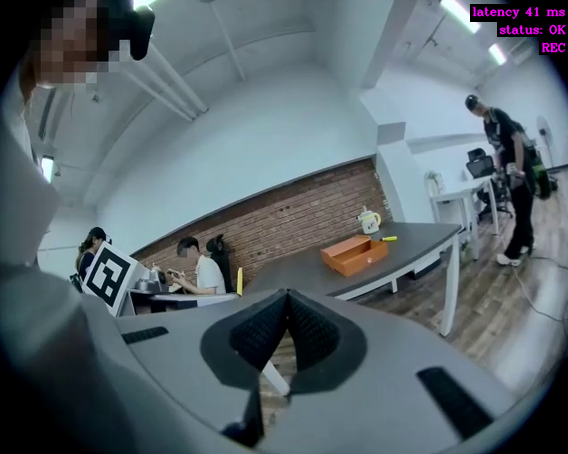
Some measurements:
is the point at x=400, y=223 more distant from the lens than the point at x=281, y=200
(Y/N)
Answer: N
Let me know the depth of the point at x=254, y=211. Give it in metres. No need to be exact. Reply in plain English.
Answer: Roughly 1.4 m.
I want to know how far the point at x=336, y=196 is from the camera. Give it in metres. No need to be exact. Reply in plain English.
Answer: Approximately 1.3 m.
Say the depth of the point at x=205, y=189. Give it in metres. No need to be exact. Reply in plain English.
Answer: The depth is 1.3 m.
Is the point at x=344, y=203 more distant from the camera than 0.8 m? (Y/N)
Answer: Y
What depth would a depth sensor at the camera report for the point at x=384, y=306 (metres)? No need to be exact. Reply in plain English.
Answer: 1.0 m from the camera.
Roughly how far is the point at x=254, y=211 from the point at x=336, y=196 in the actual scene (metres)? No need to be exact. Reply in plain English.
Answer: approx 0.9 m
